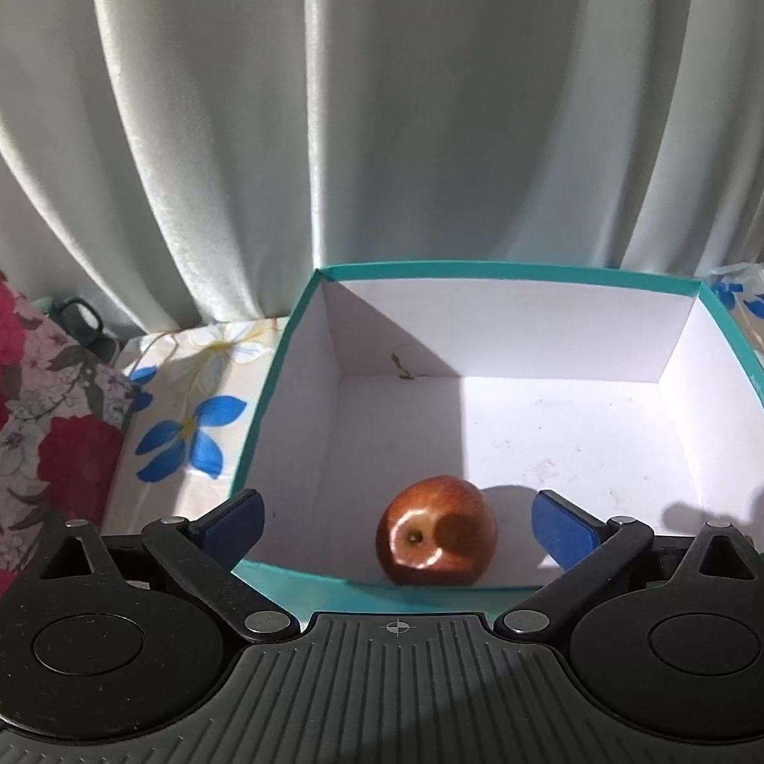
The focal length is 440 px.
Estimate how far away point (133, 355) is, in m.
0.413
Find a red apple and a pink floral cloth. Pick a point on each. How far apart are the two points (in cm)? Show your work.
Red apple: pixel (435, 534), depth ~ 21.7 cm
Pink floral cloth: pixel (24, 412), depth ~ 24.6 cm
Gap in the image plane ~ 30.8 cm
Depth gap = 24.6 - 21.7 = 2.9 cm
Distance = sqrt(gap in the image plane**2 + depth gap**2) = sqrt(30.8**2 + 2.9**2) = 30.9 cm
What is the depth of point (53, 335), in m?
0.291
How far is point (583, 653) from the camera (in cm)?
4.8
